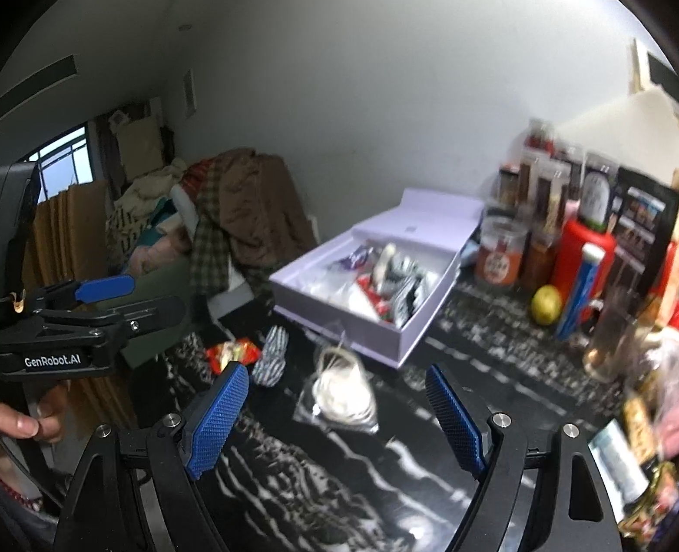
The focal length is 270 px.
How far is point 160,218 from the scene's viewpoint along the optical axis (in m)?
1.496

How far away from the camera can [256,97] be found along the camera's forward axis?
998 mm

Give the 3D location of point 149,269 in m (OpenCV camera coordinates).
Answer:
(-0.826, -0.041, 0.953)

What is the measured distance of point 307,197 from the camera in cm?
106.0

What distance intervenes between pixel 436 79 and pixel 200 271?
88.0 cm

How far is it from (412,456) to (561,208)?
1.365 feet

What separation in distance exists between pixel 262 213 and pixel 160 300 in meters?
0.834

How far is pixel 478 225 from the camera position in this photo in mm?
534

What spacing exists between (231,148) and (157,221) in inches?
28.67

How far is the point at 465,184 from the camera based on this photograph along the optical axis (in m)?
0.592

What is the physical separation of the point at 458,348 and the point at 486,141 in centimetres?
49.1

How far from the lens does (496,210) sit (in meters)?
0.463

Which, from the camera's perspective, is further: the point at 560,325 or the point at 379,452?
the point at 560,325

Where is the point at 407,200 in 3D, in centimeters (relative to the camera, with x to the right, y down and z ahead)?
(18.1, -20.3, 68.1)

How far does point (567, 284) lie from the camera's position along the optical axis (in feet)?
0.978

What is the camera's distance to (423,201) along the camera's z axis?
25.83 inches

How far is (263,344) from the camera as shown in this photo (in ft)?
1.166

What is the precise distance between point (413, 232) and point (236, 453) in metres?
0.454

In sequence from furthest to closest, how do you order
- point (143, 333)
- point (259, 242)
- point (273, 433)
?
point (259, 242), point (273, 433), point (143, 333)

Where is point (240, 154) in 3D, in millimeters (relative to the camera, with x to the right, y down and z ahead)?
(-358, -444, 856)

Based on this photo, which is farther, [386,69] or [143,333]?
[386,69]

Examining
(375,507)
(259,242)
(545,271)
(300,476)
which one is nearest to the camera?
(375,507)
